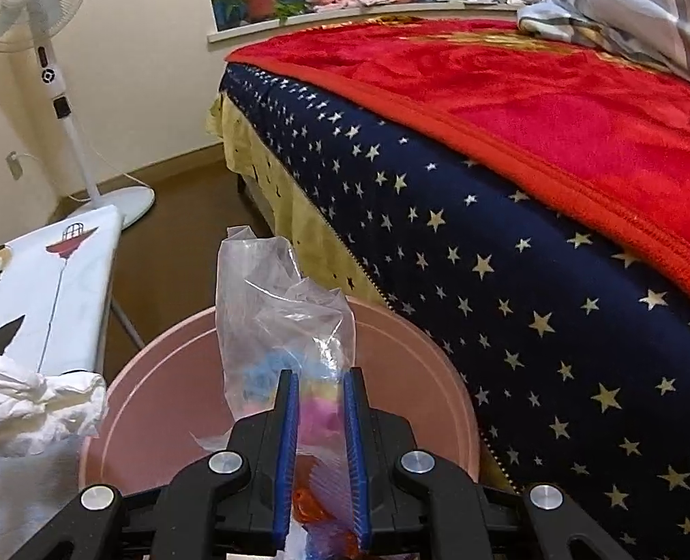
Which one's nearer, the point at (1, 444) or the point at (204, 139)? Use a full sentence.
Between the point at (1, 444) and the point at (204, 139), the one that comes first in depth is the point at (1, 444).
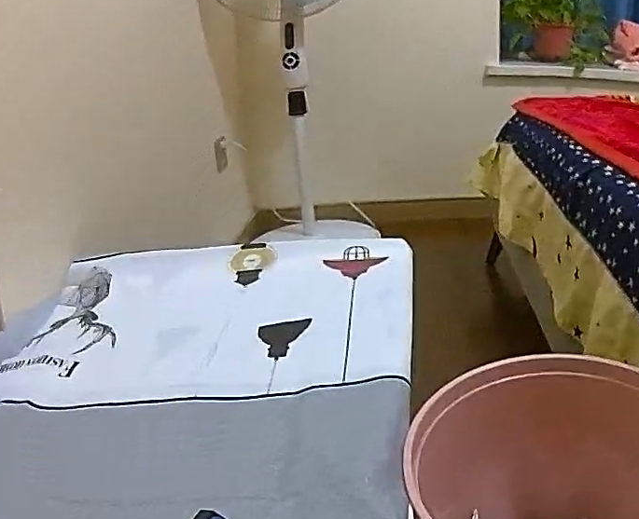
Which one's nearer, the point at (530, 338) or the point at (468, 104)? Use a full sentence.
Between the point at (530, 338) and the point at (468, 104), the one that comes first in depth is the point at (530, 338).
